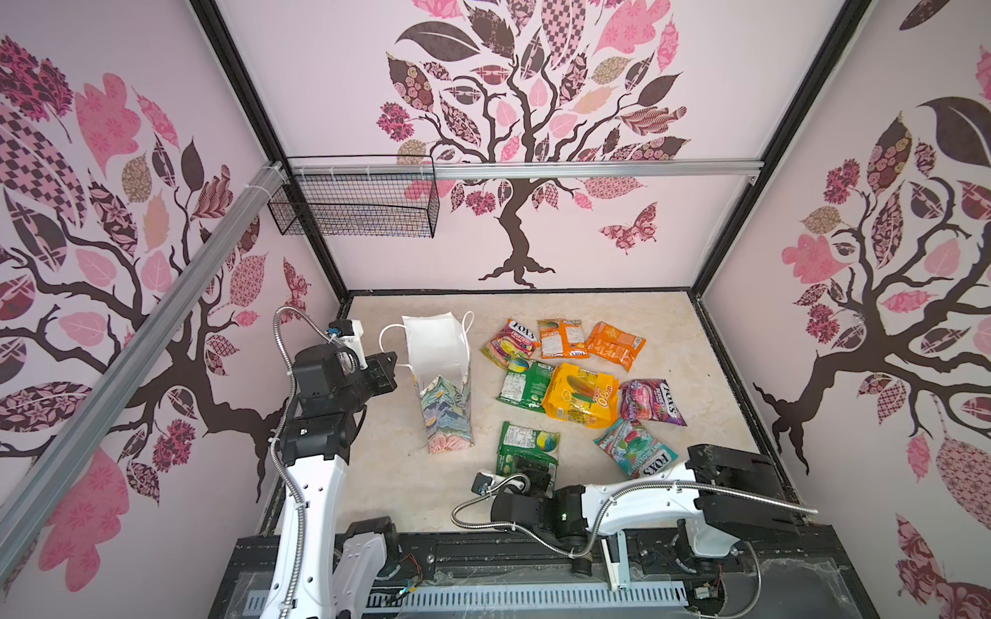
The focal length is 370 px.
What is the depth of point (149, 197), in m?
0.590
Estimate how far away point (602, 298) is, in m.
1.227
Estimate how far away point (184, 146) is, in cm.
65.2
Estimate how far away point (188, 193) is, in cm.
66.3
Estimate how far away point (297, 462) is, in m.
0.471
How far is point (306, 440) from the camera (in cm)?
48.9
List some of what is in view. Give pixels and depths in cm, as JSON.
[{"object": "black wire basket", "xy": [389, 202], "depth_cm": 81.0}]
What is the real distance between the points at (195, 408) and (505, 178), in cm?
83.6
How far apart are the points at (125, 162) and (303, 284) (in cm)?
50.4
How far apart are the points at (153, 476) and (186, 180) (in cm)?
49.8
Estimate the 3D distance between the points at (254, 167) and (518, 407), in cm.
83.2
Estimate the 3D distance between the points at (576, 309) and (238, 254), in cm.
88.9
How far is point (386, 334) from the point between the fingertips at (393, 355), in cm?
5.6
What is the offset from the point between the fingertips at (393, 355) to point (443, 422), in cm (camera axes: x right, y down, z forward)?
8.7, 15.3, 7.9
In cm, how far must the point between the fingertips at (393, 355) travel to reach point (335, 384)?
19.8
